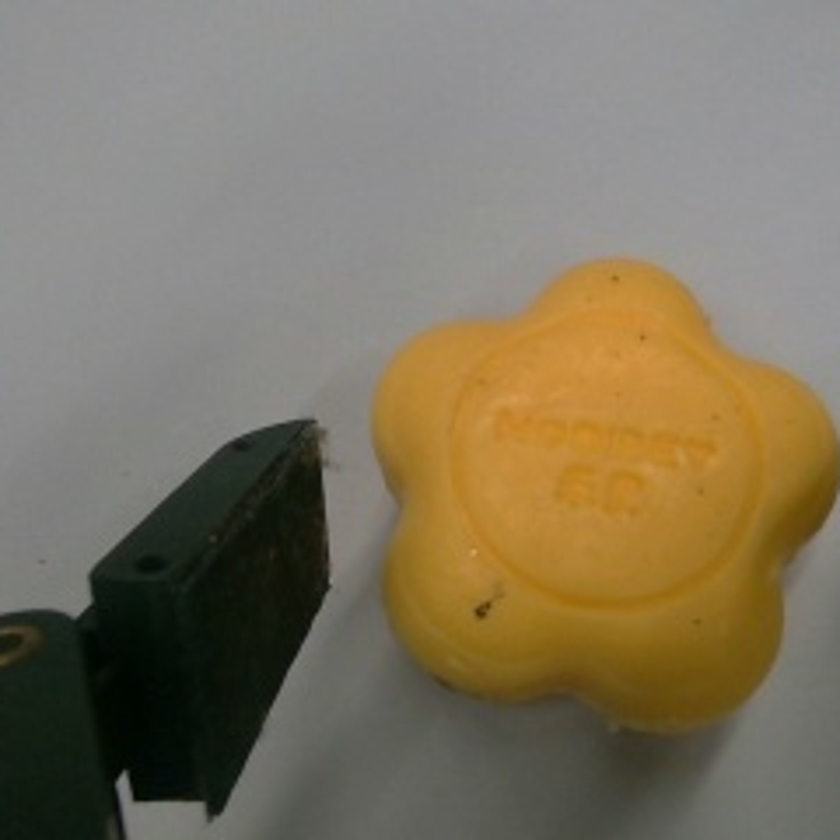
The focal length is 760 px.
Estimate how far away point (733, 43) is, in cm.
16.7
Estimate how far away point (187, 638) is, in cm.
6.4
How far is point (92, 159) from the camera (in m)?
0.15
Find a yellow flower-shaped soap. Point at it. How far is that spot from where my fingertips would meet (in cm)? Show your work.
Where the fingertips would meet: pixel (586, 470), depth ≈ 11.4 cm
Yellow flower-shaped soap: pixel (610, 460), depth ≈ 9.5 cm
Ahead = object depth - fingertip depth = 9.5 - 11.4 = -1.9 cm
Right of the fingertips ≈ 0.2 cm
Down from the fingertips ≈ -0.2 cm
Straight-line distance = √(ahead² + right² + down²) = √((-1.9)² + 0.2² + (-0.2)²) = 1.9 cm
